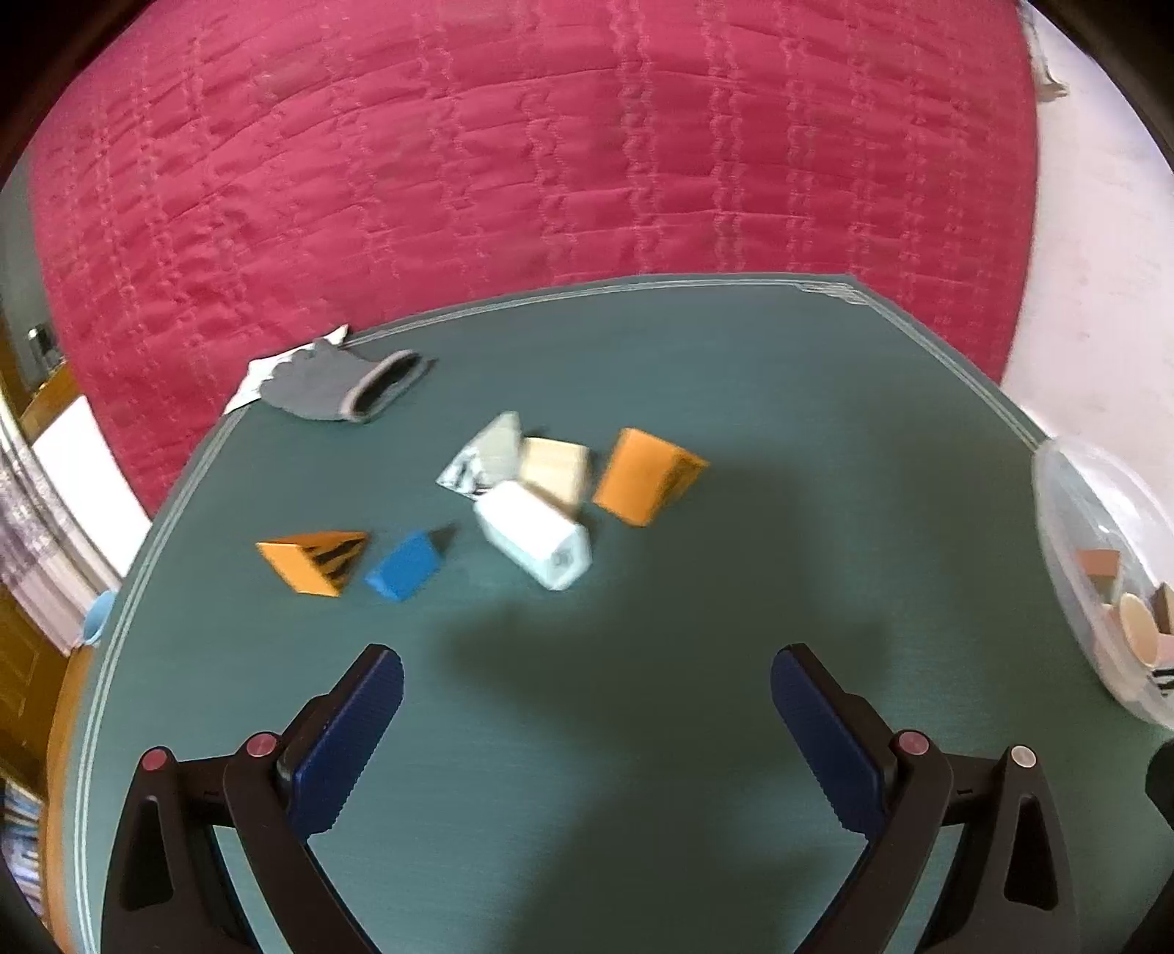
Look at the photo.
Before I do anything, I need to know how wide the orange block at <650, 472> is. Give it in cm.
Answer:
About 4 centimetres.
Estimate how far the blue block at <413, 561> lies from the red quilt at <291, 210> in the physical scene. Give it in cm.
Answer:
Just about 47 centimetres.
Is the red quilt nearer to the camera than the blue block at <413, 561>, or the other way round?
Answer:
It looks like the blue block is nearer.
